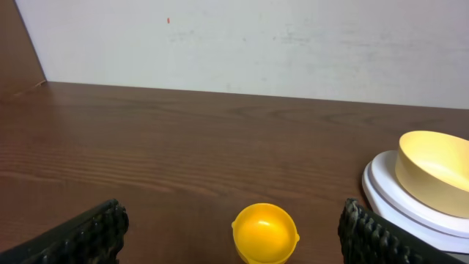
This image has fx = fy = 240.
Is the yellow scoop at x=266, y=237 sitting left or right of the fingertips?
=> right
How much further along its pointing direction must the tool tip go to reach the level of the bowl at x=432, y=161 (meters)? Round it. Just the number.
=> 0.20
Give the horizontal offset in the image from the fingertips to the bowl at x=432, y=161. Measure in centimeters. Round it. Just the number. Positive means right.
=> 27
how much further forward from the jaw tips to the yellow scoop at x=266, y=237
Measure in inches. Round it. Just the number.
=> 4
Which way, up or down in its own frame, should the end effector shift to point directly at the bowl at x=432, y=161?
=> down
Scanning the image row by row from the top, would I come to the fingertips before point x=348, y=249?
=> yes
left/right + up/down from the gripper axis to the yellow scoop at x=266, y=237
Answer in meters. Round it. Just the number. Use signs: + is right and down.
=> (0.03, 0.15)
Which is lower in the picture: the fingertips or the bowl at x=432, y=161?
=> the fingertips
